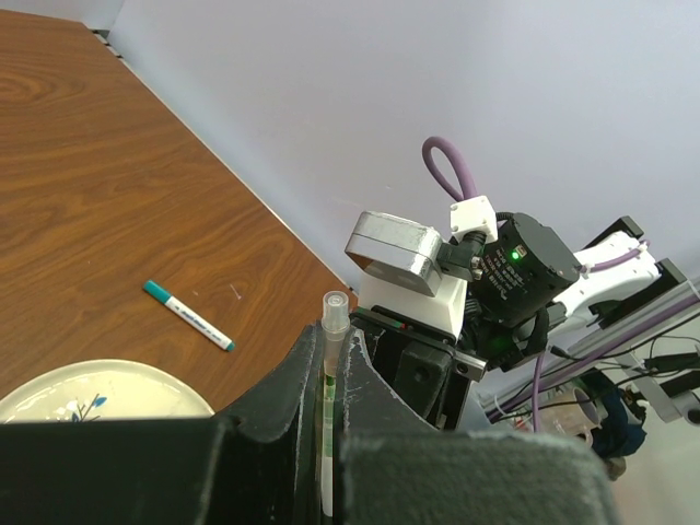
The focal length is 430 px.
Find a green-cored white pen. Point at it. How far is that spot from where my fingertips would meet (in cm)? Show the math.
Where the fingertips would meet: at (333, 336), depth ≈ 14.8 cm
Green-cored white pen: at (156, 292), depth ≈ 47.8 cm
Forward = object depth − fingertip depth = 47.8 − 14.8 = 33.0 cm
Right of the fingertips ≈ -21.7 cm
Down from the fingertips ≈ 0.6 cm
Total distance = √(forward² + right² + down²) = √(33.0² + (-21.7)² + 0.6²) = 39.5 cm
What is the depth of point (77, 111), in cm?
58.4
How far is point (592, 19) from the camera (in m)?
0.591
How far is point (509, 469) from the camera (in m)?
0.033
